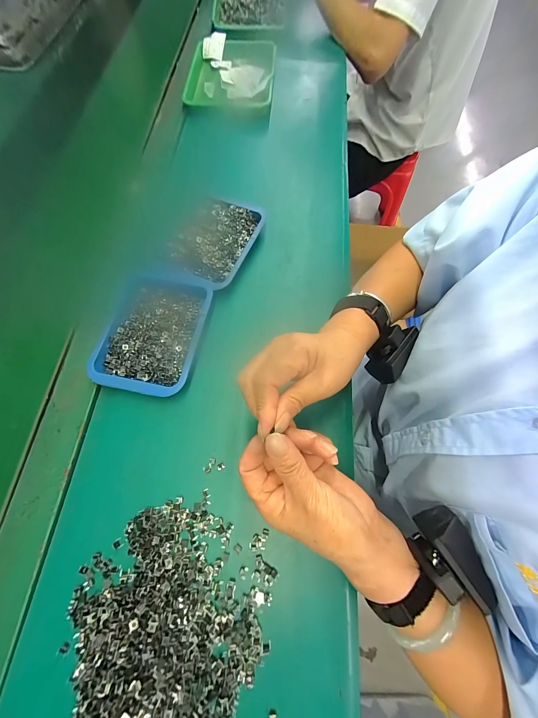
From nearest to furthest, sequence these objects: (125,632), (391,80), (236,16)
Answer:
1. (125,632)
2. (236,16)
3. (391,80)

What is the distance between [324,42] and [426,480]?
0.987 metres

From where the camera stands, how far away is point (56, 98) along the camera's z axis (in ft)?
2.096

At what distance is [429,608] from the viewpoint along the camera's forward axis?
8.05 inches

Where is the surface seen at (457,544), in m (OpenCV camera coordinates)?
(0.138, 0.136, 0.198)

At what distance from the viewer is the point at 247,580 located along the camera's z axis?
259 millimetres

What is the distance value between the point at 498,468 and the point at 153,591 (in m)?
0.301

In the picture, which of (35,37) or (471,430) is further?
(35,37)

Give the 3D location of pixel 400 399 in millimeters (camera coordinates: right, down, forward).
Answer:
(140, 43, 288)

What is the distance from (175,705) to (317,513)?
0.684 feet

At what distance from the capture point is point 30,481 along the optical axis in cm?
28.3

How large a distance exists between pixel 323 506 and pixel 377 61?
874 mm

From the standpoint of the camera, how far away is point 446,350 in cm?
24.1

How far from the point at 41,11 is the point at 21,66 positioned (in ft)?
0.509

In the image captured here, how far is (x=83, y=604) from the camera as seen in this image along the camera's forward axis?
0.248 m

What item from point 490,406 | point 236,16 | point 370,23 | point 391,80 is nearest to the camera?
point 490,406

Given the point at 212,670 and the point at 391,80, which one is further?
the point at 391,80

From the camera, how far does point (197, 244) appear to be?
1.196 ft

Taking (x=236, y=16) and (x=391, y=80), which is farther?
(x=391, y=80)

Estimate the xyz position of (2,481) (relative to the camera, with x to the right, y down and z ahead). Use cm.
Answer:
(-32.2, 14.8, 32.8)

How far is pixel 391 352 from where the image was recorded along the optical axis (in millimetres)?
278

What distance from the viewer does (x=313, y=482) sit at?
7.79 inches

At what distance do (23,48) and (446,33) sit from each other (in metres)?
0.943
